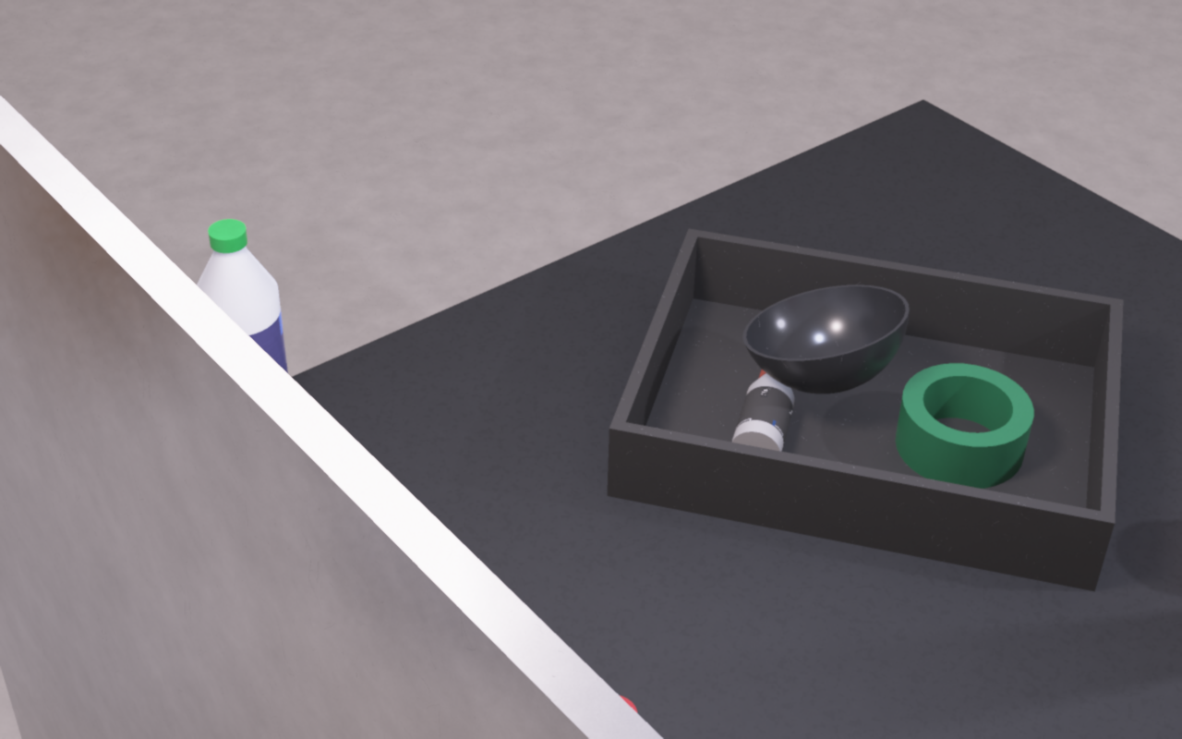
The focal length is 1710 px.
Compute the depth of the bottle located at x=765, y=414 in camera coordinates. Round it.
The distance from the camera to the bottle located at x=765, y=414 is 1.4m.
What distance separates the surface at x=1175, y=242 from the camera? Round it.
The z-distance from the camera to the surface at x=1175, y=242 is 1.7m.
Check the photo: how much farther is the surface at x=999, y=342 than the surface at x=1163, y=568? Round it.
From the viewpoint, the surface at x=999, y=342 is farther than the surface at x=1163, y=568 by approximately 0.2m.
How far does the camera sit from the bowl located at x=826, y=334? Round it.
The depth of the bowl located at x=826, y=334 is 1.5m.
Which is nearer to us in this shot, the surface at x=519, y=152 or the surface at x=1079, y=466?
Of the surface at x=519, y=152 and the surface at x=1079, y=466, the shallower in depth is the surface at x=1079, y=466.
